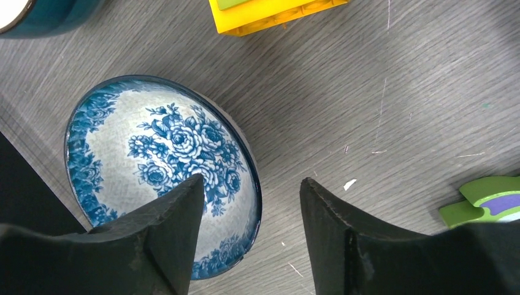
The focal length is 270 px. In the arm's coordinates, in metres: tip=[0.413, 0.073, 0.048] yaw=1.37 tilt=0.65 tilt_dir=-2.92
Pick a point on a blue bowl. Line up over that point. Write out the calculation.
Blue bowl: pixel (46, 18)
Spot straight below the gripper: (266, 164)
Offset right in the image ≈ -0.097 m
Offset up in the image ≈ 0.085 m
Image right, in the arm's axes = (cos(yaw), sin(yaw)) = (cos(1.37), sin(1.37)) = (0.199, 0.980)
Image up, in the arm's axes = (-sin(yaw), cos(yaw)) = (-0.980, 0.199)
Move = offset right * image right + offset up * image up = -0.097 * (0.199, 0.980) + 0.085 * (-0.980, 0.199) = (-0.103, -0.078) m
Target = tip + move = (0.413, 0.073) + (-0.103, -0.078) = (0.310, -0.005) m
Distance to move = sqrt((-0.103)^2 + (-0.078)^2) = 0.129 m
Lined up to begin with (within 0.02 m)? 0.129 >= 0.02, so no
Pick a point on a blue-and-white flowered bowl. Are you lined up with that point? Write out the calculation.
Blue-and-white flowered bowl: pixel (152, 135)
Spot straight below the gripper: (266, 164)
Offset right in the image ≈ -0.067 m
Offset up in the image ≈ 0.022 m
Image right, in the arm's axes = (cos(yaw), sin(yaw)) = (cos(1.37), sin(1.37)) = (0.199, 0.980)
Image up, in the arm's axes = (-sin(yaw), cos(yaw)) = (-0.980, 0.199)
Move = offset right * image right + offset up * image up = -0.067 * (0.199, 0.980) + 0.022 * (-0.980, 0.199) = (-0.035, -0.061) m
Target = tip + move = (0.413, 0.073) + (-0.035, -0.061) = (0.378, 0.012) m
Distance to move = sqrt((-0.035)^2 + (-0.061)^2) = 0.070 m
Lined up (within 0.02 m)? 0.070 >= 0.02, so no
